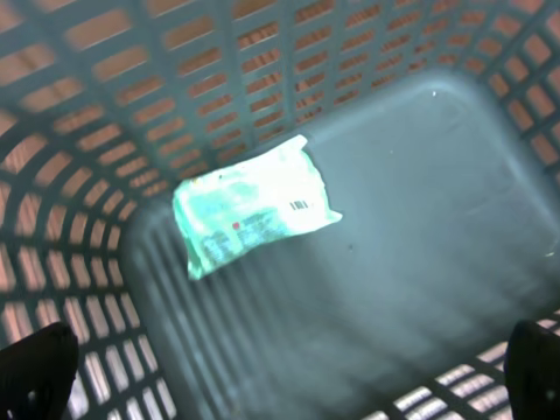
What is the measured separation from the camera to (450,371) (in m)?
0.284

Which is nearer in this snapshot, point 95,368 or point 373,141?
point 95,368

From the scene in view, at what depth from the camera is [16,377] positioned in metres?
0.074

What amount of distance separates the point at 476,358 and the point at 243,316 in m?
0.182

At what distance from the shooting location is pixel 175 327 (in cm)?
31.0

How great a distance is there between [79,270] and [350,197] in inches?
8.57

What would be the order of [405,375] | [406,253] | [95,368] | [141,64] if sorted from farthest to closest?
[406,253]
[405,375]
[95,368]
[141,64]

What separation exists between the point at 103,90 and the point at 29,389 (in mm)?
156

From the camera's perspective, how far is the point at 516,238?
0.325 meters

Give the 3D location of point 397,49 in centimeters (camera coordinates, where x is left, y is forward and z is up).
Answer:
(-9.0, 29.0, 12.3)

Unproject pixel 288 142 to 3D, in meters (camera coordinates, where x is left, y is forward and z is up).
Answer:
(-0.007, 0.324, 0.057)

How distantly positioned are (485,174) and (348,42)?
0.181m

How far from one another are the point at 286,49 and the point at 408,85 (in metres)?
0.161

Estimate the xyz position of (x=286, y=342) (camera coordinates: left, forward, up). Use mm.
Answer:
(-5, 307, -108)

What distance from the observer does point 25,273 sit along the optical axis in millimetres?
200

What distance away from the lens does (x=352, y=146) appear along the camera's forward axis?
342mm

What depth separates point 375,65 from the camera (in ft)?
0.979

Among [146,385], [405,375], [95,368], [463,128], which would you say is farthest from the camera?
[463,128]

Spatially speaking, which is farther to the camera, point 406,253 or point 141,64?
point 406,253

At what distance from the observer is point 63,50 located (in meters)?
0.163

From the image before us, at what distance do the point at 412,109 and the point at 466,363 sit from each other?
8.65 inches

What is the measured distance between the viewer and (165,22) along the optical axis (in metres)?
0.174

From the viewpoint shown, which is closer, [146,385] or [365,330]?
[146,385]
